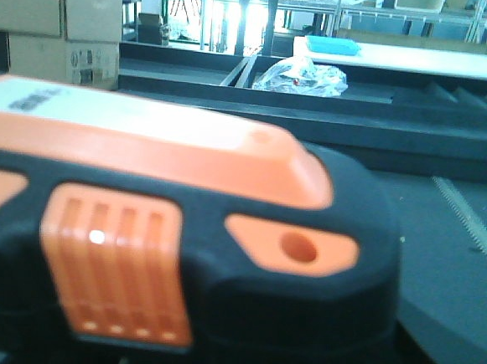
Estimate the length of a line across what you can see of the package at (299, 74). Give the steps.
Real size ≈ 27.9 cm
Edges: (266, 71), (345, 80)
Size in the image = √((345 - 266)² + (80 - 71)²) = 80 px
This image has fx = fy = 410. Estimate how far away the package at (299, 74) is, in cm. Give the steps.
Distance = focal length × real size / size in the image = 410 × 27.9 / 80 = 143.0 cm
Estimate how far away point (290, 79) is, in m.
1.45
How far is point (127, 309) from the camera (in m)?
0.06
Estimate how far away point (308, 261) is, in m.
0.06
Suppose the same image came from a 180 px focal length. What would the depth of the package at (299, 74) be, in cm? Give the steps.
Distance = focal length × real size / size in the image = 180 × 27.9 / 80 = 62.8 cm
